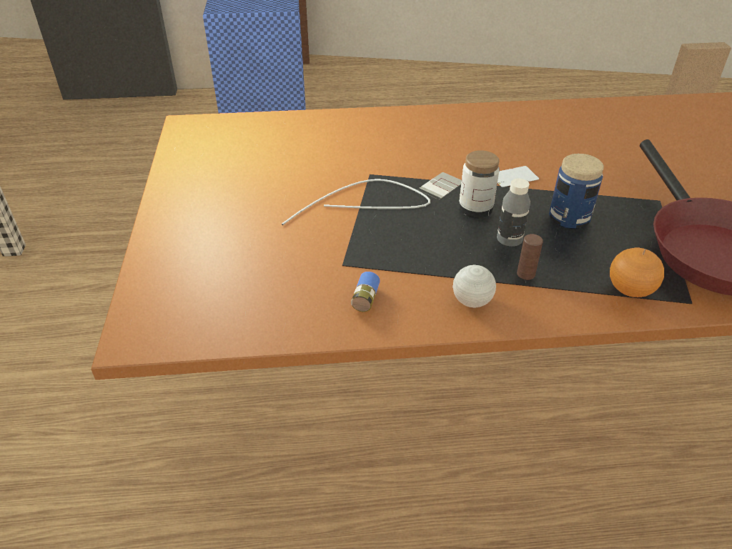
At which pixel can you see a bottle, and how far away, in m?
[514,214], 1.092 m

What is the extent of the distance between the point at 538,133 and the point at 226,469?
3.940ft

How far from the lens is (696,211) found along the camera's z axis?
1.175 m

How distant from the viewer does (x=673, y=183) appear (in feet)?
3.930

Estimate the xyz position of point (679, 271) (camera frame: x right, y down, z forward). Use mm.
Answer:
(519, -5, 1067)

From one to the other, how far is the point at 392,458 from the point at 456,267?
89.3 centimetres

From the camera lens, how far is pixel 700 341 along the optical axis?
7.051 feet

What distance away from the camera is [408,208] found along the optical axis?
1221 mm

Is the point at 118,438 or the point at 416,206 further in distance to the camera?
the point at 118,438

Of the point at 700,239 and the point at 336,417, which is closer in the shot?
the point at 700,239

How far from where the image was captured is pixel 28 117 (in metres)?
3.334

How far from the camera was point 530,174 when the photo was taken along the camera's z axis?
1.314m

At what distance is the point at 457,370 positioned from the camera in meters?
2.051

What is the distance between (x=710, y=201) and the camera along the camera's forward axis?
3.842 feet

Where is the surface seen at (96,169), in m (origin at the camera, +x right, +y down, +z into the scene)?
(-1.234, -0.480, 2.953)

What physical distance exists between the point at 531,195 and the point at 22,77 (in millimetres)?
3494

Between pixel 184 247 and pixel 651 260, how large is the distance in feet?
2.544

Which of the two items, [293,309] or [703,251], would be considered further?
[703,251]
